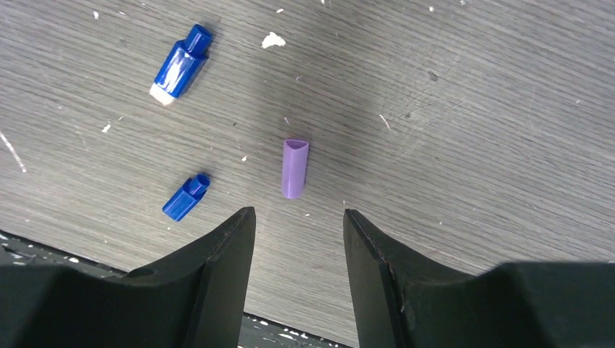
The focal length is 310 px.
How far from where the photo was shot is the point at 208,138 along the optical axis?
0.552 ft

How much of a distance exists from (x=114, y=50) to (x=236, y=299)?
0.429 feet

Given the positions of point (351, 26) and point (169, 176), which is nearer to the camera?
point (351, 26)

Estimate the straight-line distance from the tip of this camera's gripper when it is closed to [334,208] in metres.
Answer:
0.04

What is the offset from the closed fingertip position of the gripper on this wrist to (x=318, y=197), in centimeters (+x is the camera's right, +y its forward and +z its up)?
(1.1, 3.0, 0.7)

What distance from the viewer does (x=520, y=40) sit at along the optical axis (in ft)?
0.42

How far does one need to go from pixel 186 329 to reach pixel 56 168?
182mm

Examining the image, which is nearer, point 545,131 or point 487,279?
point 487,279

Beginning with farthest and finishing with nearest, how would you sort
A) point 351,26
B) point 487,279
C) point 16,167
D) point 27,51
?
point 16,167 → point 27,51 → point 351,26 → point 487,279

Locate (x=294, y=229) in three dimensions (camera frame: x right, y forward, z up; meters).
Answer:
(-0.006, 0.193, -0.032)

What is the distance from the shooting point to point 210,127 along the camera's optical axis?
0.17m

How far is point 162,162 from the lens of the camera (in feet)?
0.59

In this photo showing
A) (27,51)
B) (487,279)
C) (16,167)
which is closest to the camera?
(487,279)

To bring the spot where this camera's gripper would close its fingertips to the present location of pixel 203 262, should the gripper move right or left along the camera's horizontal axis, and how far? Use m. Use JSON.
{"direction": "left", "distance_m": 0.023}

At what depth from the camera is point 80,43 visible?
150mm

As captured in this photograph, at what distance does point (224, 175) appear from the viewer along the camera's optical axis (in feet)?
0.59

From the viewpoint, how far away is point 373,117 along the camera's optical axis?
15.2 cm

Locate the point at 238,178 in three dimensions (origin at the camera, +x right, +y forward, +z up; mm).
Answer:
(-37, 179, 0)

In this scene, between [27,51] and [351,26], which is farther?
[27,51]

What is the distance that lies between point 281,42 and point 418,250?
0.14m

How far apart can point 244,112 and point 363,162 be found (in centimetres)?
6.6

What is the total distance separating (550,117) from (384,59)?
8.2 cm

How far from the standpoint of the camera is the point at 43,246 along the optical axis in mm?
228

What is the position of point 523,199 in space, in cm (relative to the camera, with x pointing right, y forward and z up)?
(11.7, 16.5, -1.1)

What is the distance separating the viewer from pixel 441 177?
164mm

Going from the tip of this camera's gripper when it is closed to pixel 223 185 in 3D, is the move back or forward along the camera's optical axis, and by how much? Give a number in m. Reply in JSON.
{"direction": "forward", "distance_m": 0.033}

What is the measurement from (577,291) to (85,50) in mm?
194
